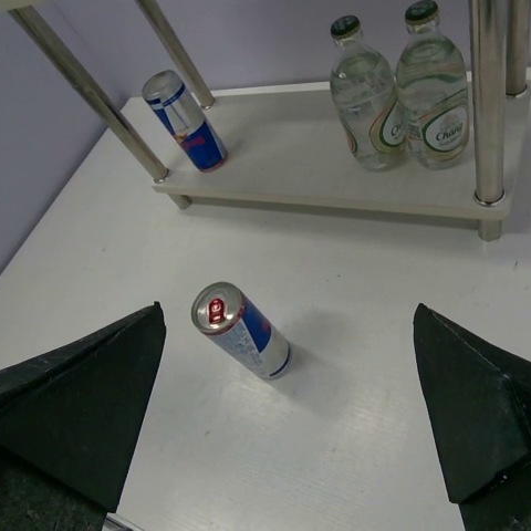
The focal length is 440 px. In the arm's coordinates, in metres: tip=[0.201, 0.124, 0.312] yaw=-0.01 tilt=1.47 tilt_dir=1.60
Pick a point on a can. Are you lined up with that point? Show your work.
Can: at (225, 315)
Going straight down, the gripper lands at: (421, 461)
Error right in the image ~ -0.136 m
Error up in the image ~ 0.107 m
Image right, in the arm's axes = (cos(yaw), sin(yaw)) = (cos(-0.01), sin(-0.01)) = (1.000, -0.010)
Image up, in the arm's axes = (-sin(yaw), cos(yaw)) = (0.010, 1.000)
Move = error right * image right + error up * image up = -0.136 * (1.000, -0.010) + 0.107 * (0.010, 1.000) = (-0.135, 0.108) m
Goal = tip + move = (0.201, 0.124) + (-0.135, 0.108) = (0.066, 0.232) m
Distance to move = sqrt((-0.135)**2 + 0.108**2) = 0.173 m
Lined up (within 0.02 m)? 0.173 >= 0.02, so no
